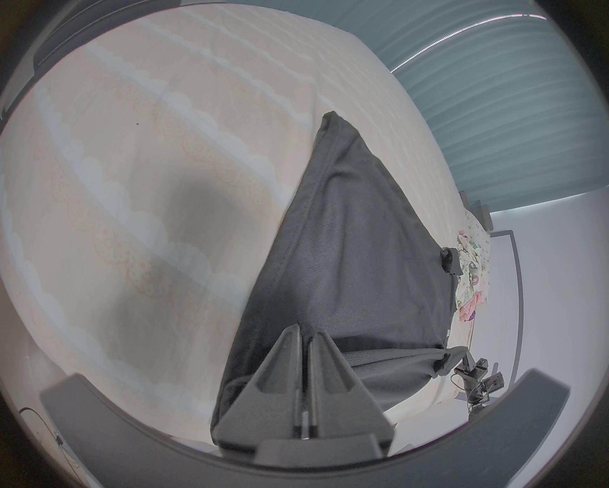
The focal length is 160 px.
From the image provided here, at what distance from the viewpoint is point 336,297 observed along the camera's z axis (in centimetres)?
12.6

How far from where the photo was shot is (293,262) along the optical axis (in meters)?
0.112

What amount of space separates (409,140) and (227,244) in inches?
18.90

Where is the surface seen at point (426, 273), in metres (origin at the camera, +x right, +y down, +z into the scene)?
(0.203, 0.049, 0.231)

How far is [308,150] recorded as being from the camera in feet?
0.456

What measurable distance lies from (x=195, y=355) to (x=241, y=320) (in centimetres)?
3.4

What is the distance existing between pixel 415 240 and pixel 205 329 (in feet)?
0.867

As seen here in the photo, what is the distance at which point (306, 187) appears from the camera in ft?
0.417

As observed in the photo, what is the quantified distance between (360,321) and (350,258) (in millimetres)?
59

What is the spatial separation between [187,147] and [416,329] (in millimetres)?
339

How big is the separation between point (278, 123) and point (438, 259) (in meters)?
0.388

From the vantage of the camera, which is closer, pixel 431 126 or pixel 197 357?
pixel 197 357

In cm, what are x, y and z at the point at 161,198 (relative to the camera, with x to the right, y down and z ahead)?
(-8.0, -2.6, 7.3)

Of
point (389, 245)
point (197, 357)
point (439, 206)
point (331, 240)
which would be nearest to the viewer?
point (197, 357)

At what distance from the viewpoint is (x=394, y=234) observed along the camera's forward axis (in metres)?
0.189

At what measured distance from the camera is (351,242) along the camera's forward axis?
0.145 metres

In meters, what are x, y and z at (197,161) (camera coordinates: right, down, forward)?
(-0.067, -0.052, 0.087)

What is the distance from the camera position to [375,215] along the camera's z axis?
0.563ft

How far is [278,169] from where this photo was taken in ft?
0.390

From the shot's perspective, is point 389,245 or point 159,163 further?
point 389,245

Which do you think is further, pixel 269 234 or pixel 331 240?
pixel 331 240

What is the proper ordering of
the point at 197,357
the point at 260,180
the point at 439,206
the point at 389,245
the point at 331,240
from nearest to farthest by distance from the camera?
the point at 197,357 < the point at 260,180 < the point at 331,240 < the point at 389,245 < the point at 439,206

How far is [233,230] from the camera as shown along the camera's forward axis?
0.314 ft
